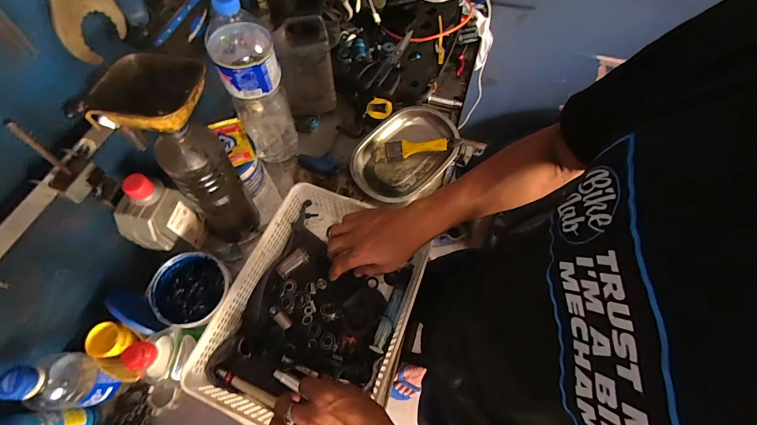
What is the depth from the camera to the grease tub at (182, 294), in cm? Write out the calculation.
Edge pixels: (145, 290), (228, 290)
True size across the line of sight: about 12.2 cm
Size in the image = 228 - 145 = 83 px
Focal length: about 340 px
Distance = focal length * true size / size in the image = 340 * 12.2 / 83 = 50.0 cm
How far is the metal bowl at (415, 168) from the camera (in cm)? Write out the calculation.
Edge pixels: (362, 192), (450, 120)
True size across the line of sight: about 22.2 cm
Size in the image = sqrt((450 - 362)^2 + (192 - 120)^2) = 114 px
Distance = focal length * true size / size in the image = 340 * 22.2 / 114 = 66.2 cm
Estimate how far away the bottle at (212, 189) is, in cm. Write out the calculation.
Edge pixels: (167, 133), (248, 238)
True size across the line of sight: about 19.5 cm
Size in the image = sqrt((248 - 167)^2 + (238 - 133)^2) = 133 px
Distance = focal length * true size / size in the image = 340 * 19.5 / 133 = 49.8 cm
